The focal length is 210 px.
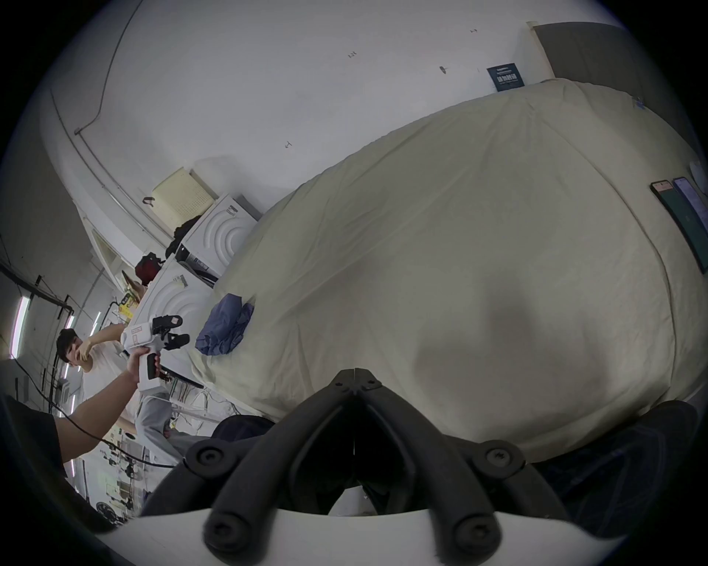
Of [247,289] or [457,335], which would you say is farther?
[247,289]

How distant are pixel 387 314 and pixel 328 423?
0.616 ft

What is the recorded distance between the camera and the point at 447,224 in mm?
266

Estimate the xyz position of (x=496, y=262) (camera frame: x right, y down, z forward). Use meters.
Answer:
(0.155, -0.022, 0.194)

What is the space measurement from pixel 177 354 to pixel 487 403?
130.1 centimetres

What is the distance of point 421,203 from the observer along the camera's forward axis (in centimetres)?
32.9

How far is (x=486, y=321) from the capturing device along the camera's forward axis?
0.561 ft

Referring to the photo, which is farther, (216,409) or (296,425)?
(216,409)

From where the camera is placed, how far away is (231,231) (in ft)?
4.213

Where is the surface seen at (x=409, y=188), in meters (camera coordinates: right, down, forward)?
(0.110, -0.189, 0.382)

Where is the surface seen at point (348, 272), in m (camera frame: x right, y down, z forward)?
(-0.009, -0.017, 0.336)

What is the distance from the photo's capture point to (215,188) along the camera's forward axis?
1.422 metres

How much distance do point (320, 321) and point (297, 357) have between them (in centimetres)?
6.7

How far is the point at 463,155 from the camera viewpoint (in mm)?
342

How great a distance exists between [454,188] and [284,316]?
1.241 ft

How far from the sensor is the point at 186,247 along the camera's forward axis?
997 millimetres

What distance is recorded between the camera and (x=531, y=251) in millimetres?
172

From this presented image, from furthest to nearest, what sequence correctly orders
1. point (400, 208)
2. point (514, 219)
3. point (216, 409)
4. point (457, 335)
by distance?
point (216, 409) → point (400, 208) → point (514, 219) → point (457, 335)

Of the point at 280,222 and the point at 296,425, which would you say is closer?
the point at 296,425

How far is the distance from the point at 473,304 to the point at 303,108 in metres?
1.283

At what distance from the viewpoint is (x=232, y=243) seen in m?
1.280

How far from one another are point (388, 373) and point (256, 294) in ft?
1.498

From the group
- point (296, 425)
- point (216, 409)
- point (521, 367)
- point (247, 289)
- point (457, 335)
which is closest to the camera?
point (296, 425)
